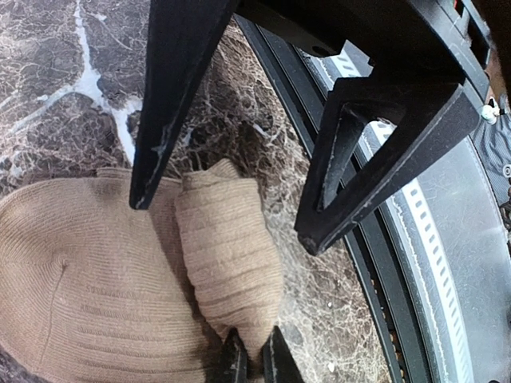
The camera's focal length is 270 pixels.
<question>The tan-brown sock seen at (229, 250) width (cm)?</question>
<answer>3.1 cm.</answer>
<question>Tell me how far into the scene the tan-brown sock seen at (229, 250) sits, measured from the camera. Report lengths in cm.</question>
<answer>8.6 cm.</answer>
